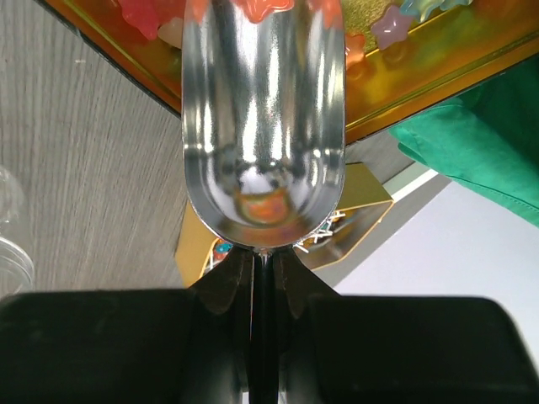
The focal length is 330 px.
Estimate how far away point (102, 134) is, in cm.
17.9
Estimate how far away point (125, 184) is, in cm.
21.4
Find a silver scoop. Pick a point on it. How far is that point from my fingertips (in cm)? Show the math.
Where the fingertips would meet: pixel (264, 241), depth ≈ 14.9 cm
Silver scoop: pixel (263, 96), depth ≈ 10.8 cm
Forward = object depth - fingertip depth = 10.8 - 14.9 = -4.1 cm
Right of the fingertips ≈ 0.0 cm
Down from the fingertips ≈ -5.2 cm
Straight-line distance = √(forward² + right² + down²) = √((-4.1)² + 0.0² + (-5.2)²) = 6.6 cm
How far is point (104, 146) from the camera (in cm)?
18.5
